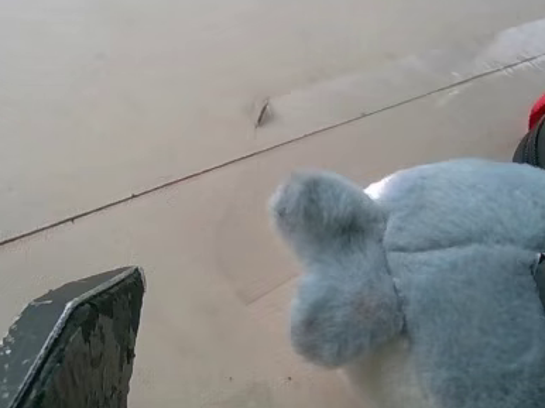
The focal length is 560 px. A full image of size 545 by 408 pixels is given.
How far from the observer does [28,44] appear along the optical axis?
190 mm

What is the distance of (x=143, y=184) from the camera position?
6.61 inches

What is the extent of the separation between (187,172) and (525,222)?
0.334 feet

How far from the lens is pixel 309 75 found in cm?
22.0

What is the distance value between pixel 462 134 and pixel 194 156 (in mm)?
110

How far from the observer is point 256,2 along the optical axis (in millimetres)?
237

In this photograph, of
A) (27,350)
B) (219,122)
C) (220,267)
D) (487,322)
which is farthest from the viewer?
(219,122)

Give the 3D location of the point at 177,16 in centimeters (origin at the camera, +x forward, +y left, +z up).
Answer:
(21.8, 3.6, 7.1)

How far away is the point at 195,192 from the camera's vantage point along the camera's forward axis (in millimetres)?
172

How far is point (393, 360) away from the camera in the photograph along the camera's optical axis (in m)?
0.103

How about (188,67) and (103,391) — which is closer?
(103,391)

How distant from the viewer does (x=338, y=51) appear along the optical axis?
0.768 ft

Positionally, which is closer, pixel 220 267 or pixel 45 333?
pixel 45 333

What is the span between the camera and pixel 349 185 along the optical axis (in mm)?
107

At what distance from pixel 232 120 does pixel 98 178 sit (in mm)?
51

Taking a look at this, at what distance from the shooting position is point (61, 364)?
0.209 ft

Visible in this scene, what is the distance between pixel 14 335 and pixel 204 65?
0.151 m

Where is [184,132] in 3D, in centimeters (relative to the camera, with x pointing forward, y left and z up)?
(18.4, 2.8, 2.3)

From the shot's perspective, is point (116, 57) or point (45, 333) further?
point (116, 57)

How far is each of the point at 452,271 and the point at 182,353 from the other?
70mm

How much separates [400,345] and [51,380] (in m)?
0.063

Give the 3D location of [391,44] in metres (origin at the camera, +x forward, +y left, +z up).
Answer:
(0.249, -0.052, 0.069)

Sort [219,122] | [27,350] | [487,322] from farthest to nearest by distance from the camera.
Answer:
[219,122], [487,322], [27,350]
